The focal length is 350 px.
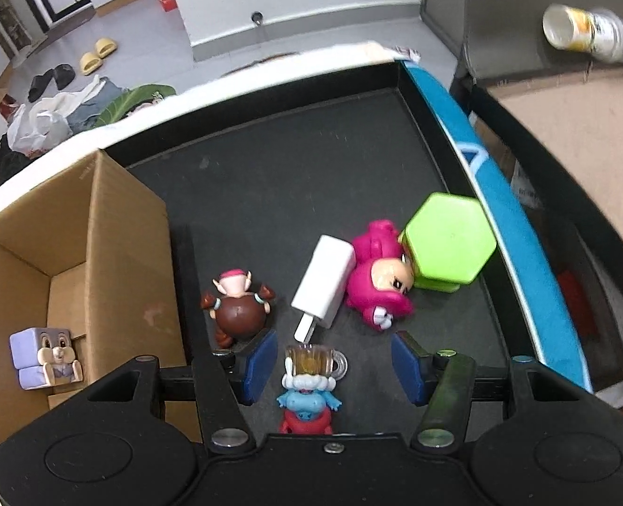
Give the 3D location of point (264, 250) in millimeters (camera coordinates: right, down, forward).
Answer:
(-34, -2, 254)

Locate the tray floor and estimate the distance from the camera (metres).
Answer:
(276, 168), 0.282 metres

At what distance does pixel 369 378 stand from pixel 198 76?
1266 mm

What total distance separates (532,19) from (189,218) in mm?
508

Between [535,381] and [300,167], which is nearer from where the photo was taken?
[535,381]

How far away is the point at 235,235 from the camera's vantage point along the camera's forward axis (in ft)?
0.864

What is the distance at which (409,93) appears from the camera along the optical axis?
0.277 metres

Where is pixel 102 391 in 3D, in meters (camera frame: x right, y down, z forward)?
(-0.053, 0.034, 0.072)

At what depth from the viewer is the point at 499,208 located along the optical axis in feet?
0.781

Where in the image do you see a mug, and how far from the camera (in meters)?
[309,363], 0.199 meters

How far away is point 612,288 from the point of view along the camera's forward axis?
21.7 centimetres

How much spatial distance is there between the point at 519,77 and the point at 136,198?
0.403 m

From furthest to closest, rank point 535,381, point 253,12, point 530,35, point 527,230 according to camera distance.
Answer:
point 253,12
point 530,35
point 527,230
point 535,381

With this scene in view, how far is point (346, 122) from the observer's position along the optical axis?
291 millimetres

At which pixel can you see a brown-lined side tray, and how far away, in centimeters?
[606, 154], 27.8 centimeters

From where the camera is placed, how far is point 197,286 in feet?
0.824

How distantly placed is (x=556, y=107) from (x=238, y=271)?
1.298 ft

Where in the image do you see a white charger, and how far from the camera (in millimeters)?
(323, 281), 202 millimeters

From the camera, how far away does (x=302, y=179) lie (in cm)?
27.4

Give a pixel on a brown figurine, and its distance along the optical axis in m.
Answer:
[237, 304], 0.212 m

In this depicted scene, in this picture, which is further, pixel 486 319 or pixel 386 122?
pixel 386 122

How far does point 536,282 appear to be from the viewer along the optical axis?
8.20 inches

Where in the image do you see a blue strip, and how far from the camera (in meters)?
[487,187], 0.248 meters
